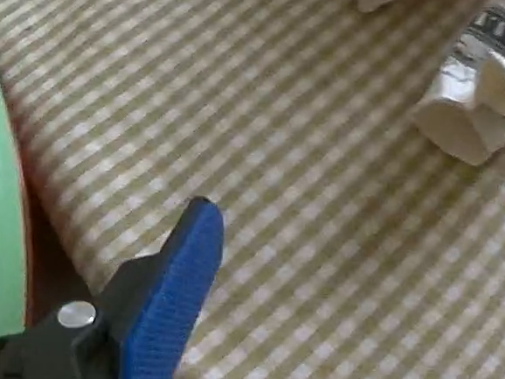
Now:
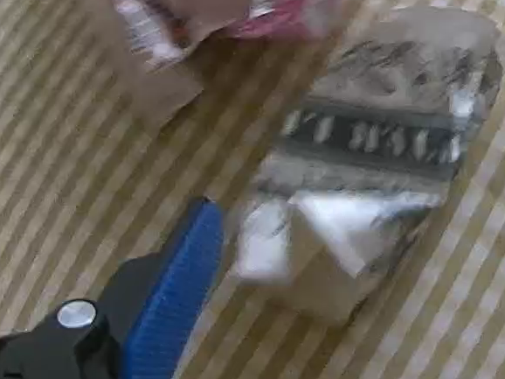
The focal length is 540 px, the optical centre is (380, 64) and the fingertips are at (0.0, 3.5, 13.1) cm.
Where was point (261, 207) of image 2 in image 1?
[455, 64]
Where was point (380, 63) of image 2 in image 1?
out of view
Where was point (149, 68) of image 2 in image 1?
out of view
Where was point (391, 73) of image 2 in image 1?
out of view
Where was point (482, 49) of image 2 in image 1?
out of view
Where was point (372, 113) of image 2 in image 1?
out of view
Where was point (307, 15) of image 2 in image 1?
out of view
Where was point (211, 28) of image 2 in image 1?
out of view
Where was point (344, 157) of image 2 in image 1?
out of view
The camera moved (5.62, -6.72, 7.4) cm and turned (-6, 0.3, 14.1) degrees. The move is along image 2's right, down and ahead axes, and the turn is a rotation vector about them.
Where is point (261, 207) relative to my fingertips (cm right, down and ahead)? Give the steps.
Same point in image 1: (455, 64)
Lens distortion: small
Without the rotation = (455, 64) rotated by (6, -0.3, -14.1) degrees = (443, -10)
Shift in y = -10 - 207 = -217 px
Pixels from centre = -10 - 64 = -74 px
Depth = (focal length · move down - pixels from centre · move ahead) / shift = (540 · (-6.72) - (-74) · 7.4) / (-217) = (-3628.8 - (-547.6)) / (-217) = -3081.2 / (-217) = 14.2 cm
Right of the camera ≈ -3.3 cm
Down from the camera ≈ 3.9 cm
Offset = (right, down, depth) - fingertips = (-3.3, 3.9, 14.2) - (0.0, 3.5, 13.1) = (-3.3, 0.4, 1.1) cm
Would the fingertips close on that exact spot? maybe
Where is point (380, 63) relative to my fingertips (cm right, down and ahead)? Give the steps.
Same point in image 1: out of view, so can't triangulate
Depth ≈ 14.6 cm
Right of the camera = (x - centre x) · depth / focal length = (380 - 380) · 14.6 / 540 = 0.0 cm
Down from the camera = (y - centre y) · depth / focal length = (63 - 64) · 14.6 / 540 = 0.0 cm
Offset = (right, down, depth) - fingertips = (0.0, 0.0, 14.6) - (0.0, 3.5, 13.1) = (0.0, -3.5, 1.5) cm
Would the fingertips close on that exact spot? no
